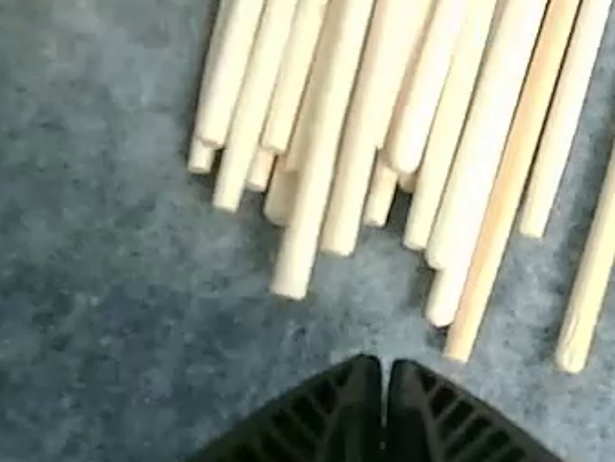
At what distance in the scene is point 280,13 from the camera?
0.493 ft

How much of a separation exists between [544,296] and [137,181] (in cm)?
7.6

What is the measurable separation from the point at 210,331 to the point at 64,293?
0.025 metres

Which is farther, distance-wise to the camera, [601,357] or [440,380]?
[601,357]

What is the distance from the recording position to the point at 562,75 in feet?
0.500

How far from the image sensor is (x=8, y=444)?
0.141m

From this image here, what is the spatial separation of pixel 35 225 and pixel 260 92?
4.4cm

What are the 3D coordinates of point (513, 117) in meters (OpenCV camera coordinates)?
(0.039, -0.021, 0.151)

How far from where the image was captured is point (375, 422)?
0.391 ft

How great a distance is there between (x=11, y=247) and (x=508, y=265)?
0.284ft

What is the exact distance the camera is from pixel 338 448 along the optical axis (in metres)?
0.108

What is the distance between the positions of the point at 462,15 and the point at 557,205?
40mm

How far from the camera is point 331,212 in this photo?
0.140 metres

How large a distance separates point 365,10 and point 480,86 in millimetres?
25

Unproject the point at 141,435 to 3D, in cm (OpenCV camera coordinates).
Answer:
(-2.7, 3.4, 14.2)

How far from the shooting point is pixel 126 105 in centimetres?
15.4

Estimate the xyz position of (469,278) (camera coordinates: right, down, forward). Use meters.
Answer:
(0.028, 0.008, 0.143)

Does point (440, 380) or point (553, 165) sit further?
point (553, 165)

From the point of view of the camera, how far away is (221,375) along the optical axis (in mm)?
144

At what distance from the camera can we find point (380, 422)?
0.124 metres

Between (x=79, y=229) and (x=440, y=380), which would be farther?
(x=79, y=229)
